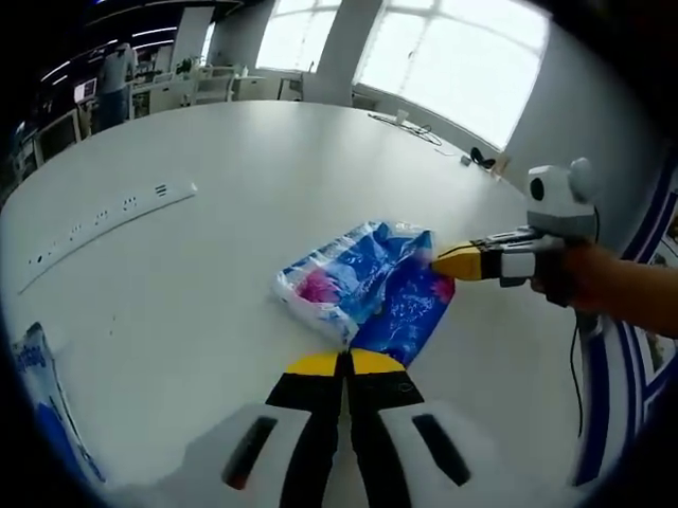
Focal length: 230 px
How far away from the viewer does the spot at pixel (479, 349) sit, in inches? 6.2 inches, roughly.
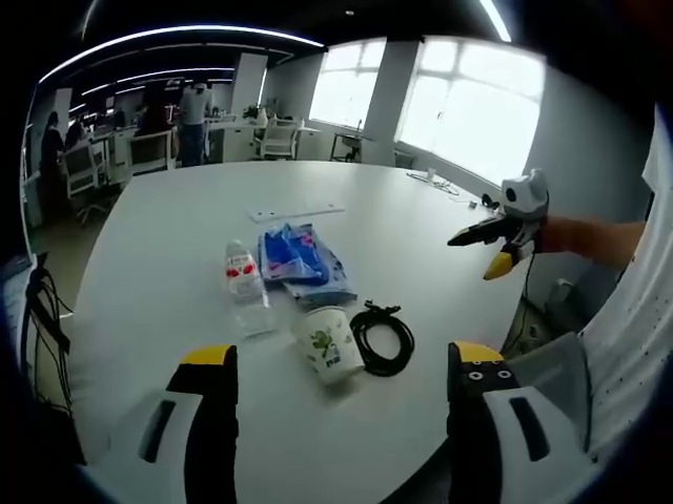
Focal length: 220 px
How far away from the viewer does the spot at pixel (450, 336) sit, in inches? 13.4 inches, roughly.
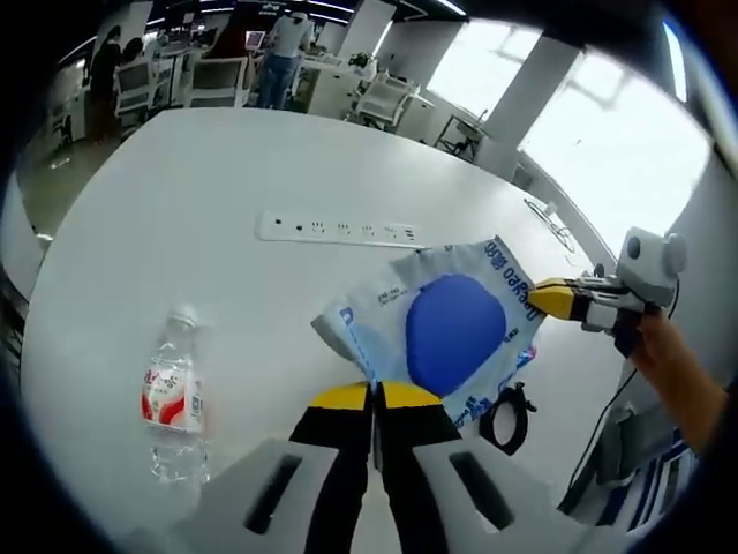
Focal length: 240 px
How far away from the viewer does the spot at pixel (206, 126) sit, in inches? 17.3 inches, roughly.
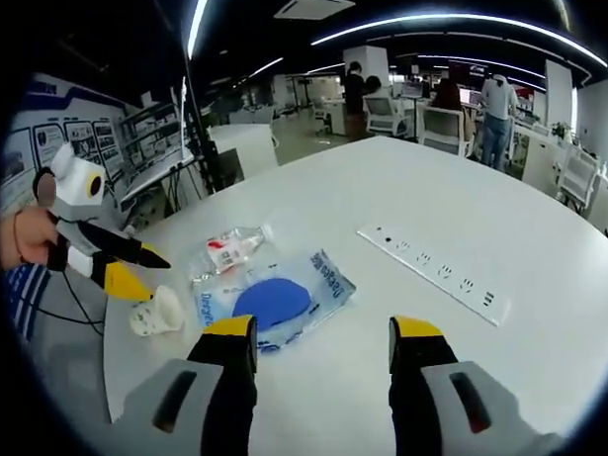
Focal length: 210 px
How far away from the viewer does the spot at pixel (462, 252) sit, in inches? 10.8 inches, roughly.
